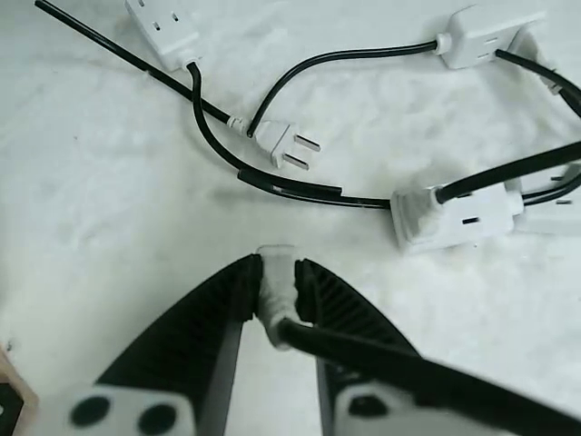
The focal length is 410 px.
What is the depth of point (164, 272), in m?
0.20
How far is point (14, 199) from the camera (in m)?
0.22
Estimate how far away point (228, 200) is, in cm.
21.6
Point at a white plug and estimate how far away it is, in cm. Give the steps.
Location: (274, 294)
Edge pixels: (258, 297), (296, 297)
Size in the image = 296 − 258 = 38 px
Physical size ≈ 1.2 cm
Depth = focal length × physical size / size in the image = 410 × 1.2 / 38 = 12.9 cm
